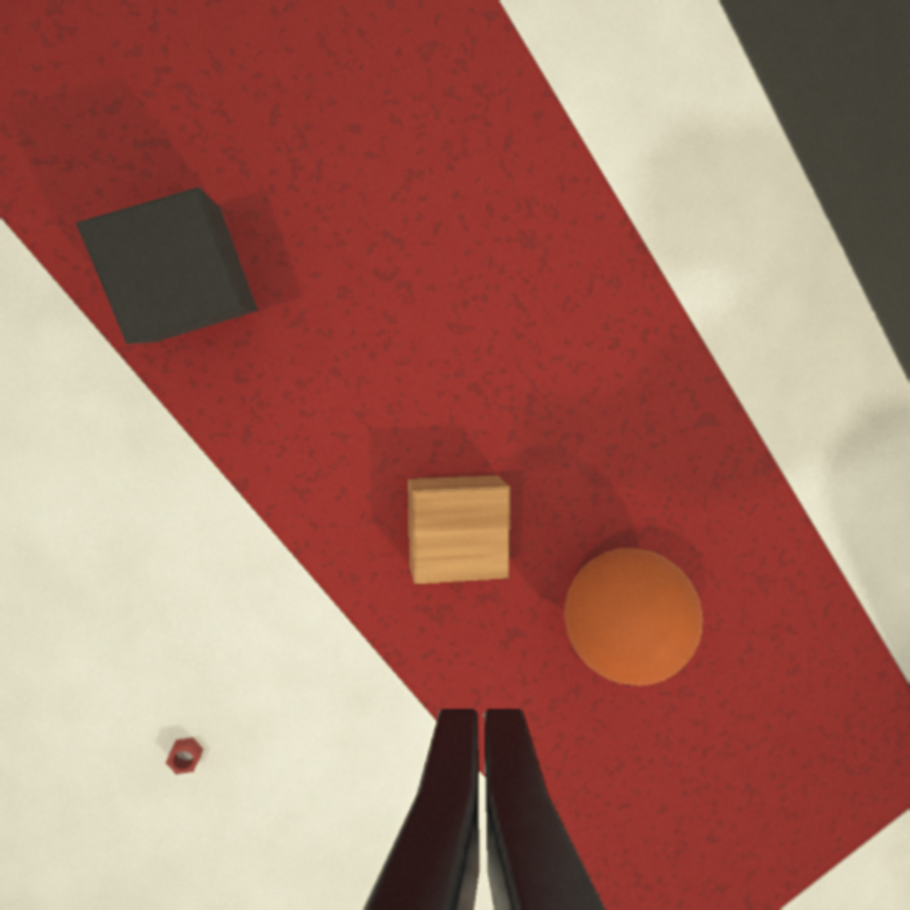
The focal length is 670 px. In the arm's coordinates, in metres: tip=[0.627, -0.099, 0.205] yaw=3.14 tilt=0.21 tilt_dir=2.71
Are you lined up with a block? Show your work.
Block: at (459, 528)
Going straight down, the gripper lands at: (403, 508)
Error right in the image ≈ 0.020 m
Error up in the image ≈ -0.004 m
Image right, in the arm's axes = (cos(yaw), sin(yaw)) = (cos(3.14), sin(3.14)) = (-1.000, 0.002)
Image up, in the arm's axes = (-sin(yaw), cos(yaw)) = (-0.002, -1.000)
Move = error right × image right + error up × image up = 0.020 × (-1.000, 0.002) + (-0.004) × (-0.002, -1.000) = (-0.020, 0.004) m
Goal = tip + move = (0.627, -0.099) + (-0.020, 0.004) = (0.607, -0.095) m
Length of the move = √((-0.020)² + 0.004²) = 0.02040 m
Lined up (within 0.02 m)? 0.02040 ≥ 0.02, so no
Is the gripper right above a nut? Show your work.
Nut: at (184, 764)
Going straight down, the gripper lands at: (403, 508)
Error right in the image ≈ -0.101 m
Error up in the image ≈ -0.109 m
Image right, in the arm's axes = (cos(yaw), sin(yaw)) = (cos(3.14), sin(3.14)) = (-1.000, 0.002)
Image up, in the arm's axes = (-sin(yaw), cos(yaw)) = (-0.002, -1.000)
Move = error right × image right + error up × image up = -0.101 × (-1.000, 0.002) + (-0.109) × (-0.002, -1.000) = (0.101, 0.109) m
Goal = tip + move = (0.627, -0.099) + (0.101, 0.109) = (0.728, 0.010) m
Length of the move = √(0.101² + 0.109²) = 0.149 m
Lined up (within 0.02 m)? 0.149 ≥ 0.02, so no
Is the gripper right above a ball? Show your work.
Ball: at (632, 616)
Going straight down, the gripper lands at: (403, 508)
Error right in the image ≈ 0.083 m
Error up in the image ≈ -0.035 m
Image right, in the arm's axes = (cos(yaw), sin(yaw)) = (cos(3.14), sin(3.14)) = (-1.000, 0.002)
Image up, in the arm's axes = (-sin(yaw), cos(yaw)) = (-0.002, -1.000)
Move = error right × image right + error up × image up = 0.083 × (-1.000, 0.002) + (-0.035) × (-0.002, -1.000) = (-0.083, 0.035) m
Goal = tip + move = (0.627, -0.099) + (-0.083, 0.035) = (0.544, -0.064) m
Length of the move = √((-0.083)² + 0.035²) = 0.090 m
Lined up (within 0.02 m)? 0.090 ≥ 0.02, so no
